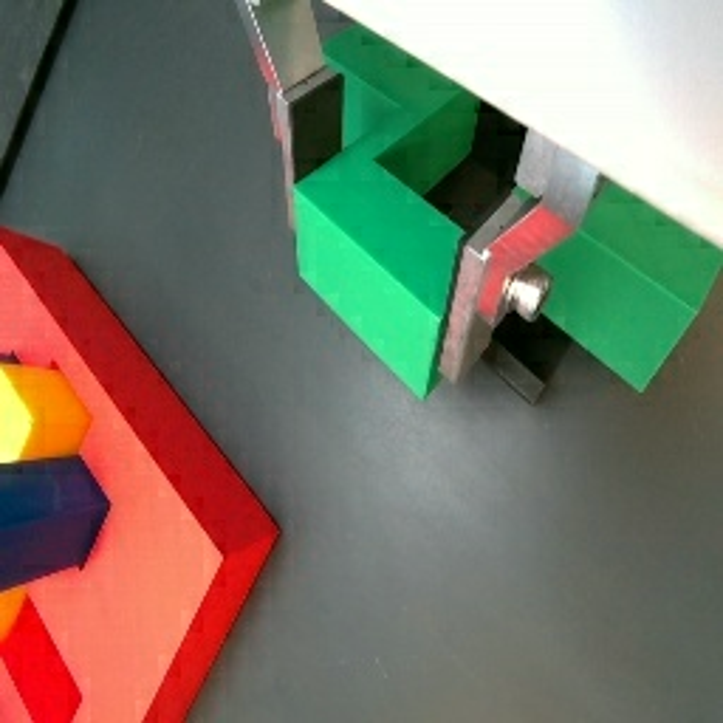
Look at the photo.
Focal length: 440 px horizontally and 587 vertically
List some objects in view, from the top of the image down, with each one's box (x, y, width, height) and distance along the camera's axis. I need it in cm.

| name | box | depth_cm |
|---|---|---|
| red plastic board | [0, 229, 277, 494] | 20.4 |
| yellow plastic block | [0, 364, 90, 99] | 21.1 |
| dark blue plastic block | [0, 458, 110, 132] | 19.8 |

